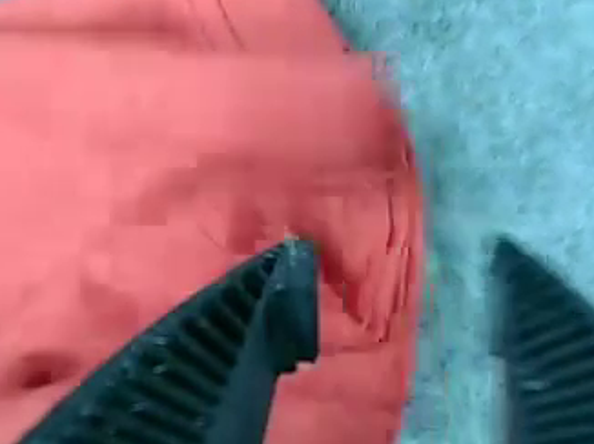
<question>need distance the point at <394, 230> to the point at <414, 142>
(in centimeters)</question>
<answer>Just about 2.7 cm.</answer>
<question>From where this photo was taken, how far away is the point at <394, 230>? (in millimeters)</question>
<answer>It's 216 mm away.</answer>
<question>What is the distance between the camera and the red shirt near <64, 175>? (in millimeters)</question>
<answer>Its depth is about 211 mm.</answer>
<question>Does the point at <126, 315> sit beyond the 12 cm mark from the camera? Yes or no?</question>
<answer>Yes.</answer>
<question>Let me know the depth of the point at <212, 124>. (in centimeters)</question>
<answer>Its depth is about 21.0 cm.</answer>
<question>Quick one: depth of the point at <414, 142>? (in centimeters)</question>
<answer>22.6 cm, roughly.</answer>
